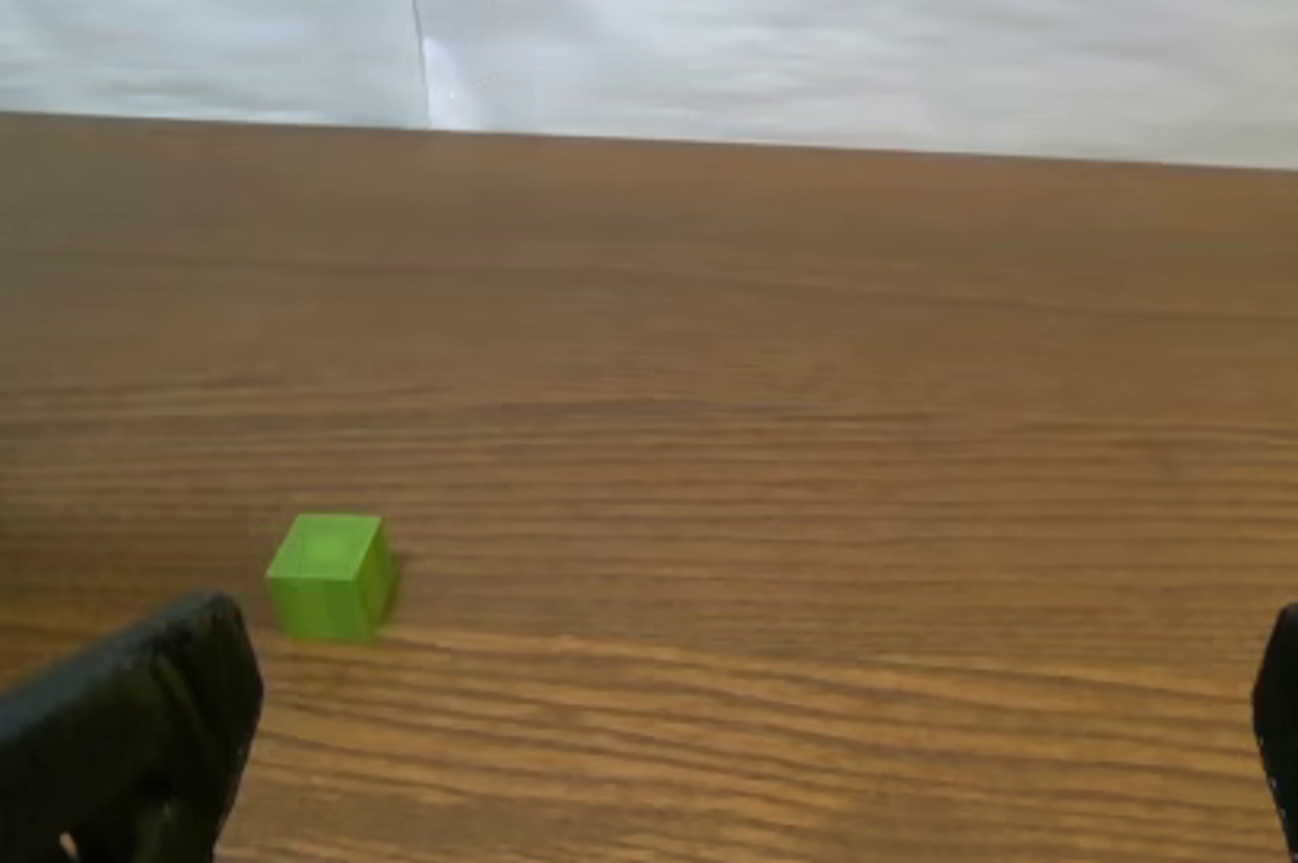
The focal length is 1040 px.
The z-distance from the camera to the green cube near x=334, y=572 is 0.30 m.
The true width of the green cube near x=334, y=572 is 0.04 m.
